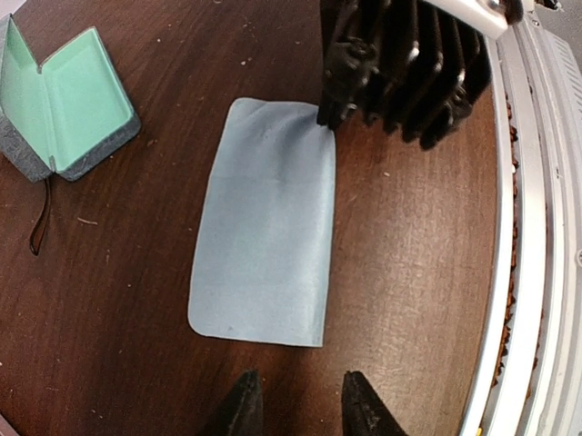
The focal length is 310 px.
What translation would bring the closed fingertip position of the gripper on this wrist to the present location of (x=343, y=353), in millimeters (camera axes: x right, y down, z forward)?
(20, 9, 46)

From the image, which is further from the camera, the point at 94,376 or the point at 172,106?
the point at 172,106

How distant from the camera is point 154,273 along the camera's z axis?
151 millimetres

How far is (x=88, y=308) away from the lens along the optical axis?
0.472 feet

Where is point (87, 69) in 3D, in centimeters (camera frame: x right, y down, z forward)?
(-18.5, -13.8, 20.0)

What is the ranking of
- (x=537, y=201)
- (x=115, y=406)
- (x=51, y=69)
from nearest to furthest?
(x=115, y=406) < (x=537, y=201) < (x=51, y=69)

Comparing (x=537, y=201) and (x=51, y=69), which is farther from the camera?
(x=51, y=69)

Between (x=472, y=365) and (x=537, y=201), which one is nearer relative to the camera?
(x=472, y=365)

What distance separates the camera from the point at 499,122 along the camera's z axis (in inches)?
7.16

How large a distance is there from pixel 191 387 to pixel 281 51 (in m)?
0.223

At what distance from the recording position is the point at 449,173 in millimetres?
168

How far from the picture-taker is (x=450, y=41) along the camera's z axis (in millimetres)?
46

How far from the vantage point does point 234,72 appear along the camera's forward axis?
19.2 centimetres

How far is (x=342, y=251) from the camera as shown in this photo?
15.5cm

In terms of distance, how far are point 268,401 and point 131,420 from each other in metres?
0.079

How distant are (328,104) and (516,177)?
136mm

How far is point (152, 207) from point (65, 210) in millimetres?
71

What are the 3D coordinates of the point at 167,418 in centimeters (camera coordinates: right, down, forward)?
(-6.8, 9.9, 12.8)

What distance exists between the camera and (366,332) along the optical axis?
142 mm

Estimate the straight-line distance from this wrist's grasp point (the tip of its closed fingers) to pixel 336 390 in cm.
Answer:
5.1

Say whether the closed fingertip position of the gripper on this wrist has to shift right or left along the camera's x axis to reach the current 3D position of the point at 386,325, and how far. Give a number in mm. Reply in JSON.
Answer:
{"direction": "right", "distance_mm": 43}

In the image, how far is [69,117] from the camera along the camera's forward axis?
18.4 centimetres

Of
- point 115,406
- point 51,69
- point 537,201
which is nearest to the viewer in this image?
point 115,406

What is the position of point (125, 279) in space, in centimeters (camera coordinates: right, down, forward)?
(-9.6, 2.9, 14.9)

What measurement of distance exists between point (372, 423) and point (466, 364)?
106mm

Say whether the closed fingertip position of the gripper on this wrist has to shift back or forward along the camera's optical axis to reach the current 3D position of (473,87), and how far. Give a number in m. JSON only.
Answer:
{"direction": "back", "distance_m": 0.040}
